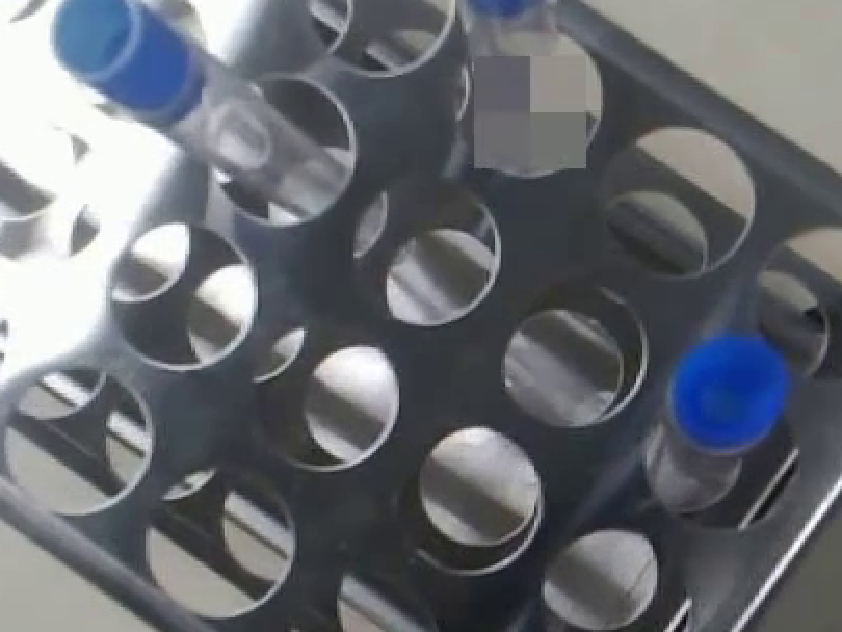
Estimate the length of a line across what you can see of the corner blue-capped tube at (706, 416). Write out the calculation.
Real span ≈ 1.1 cm
Opposite edges: (670, 389), (752, 449)
Span in pixels = sqrt((752 - 670)^2 + (449 - 389)^2) = 102 px
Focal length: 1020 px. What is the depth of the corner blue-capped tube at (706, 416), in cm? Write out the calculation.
Depth = focal length * real span / span in pixels = 1020 * 1.1 / 102 = 11.0 cm
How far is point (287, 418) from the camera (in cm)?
15.1
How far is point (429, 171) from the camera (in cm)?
15.0
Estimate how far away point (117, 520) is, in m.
0.151
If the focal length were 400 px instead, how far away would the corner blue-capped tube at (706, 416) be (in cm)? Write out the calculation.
Depth = focal length * real span / span in pixels = 400 * 1.1 / 102 = 4.3 cm
